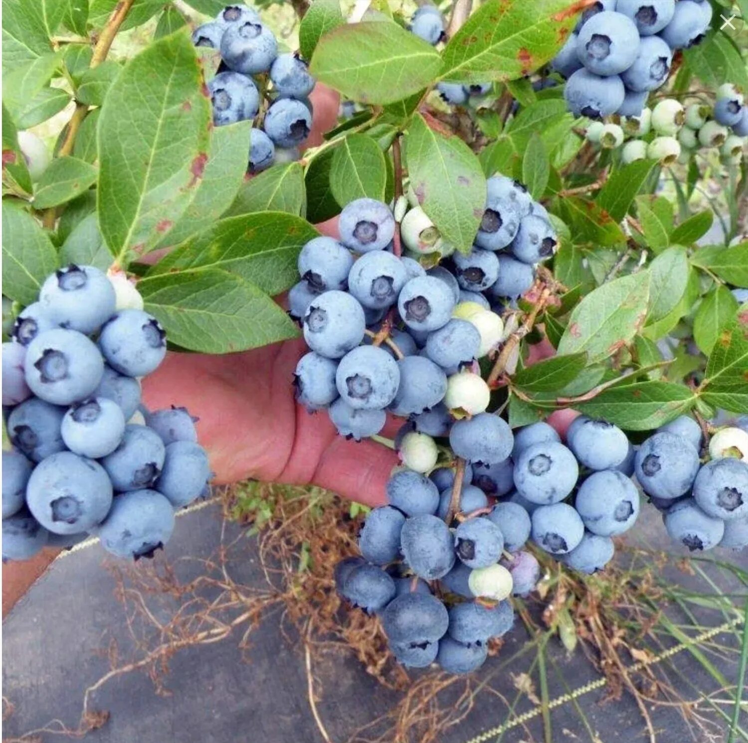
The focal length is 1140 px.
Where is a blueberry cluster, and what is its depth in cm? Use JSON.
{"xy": [487, 533], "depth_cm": 31.8}
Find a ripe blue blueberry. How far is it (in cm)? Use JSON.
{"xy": [69, 493], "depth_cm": 25.5}
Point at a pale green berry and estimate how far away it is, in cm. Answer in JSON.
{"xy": [467, 393], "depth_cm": 31.8}
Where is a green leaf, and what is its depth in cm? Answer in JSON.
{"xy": [152, 146], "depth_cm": 28.0}
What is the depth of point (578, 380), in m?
0.343
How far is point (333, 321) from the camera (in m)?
0.299
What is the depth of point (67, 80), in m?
0.334
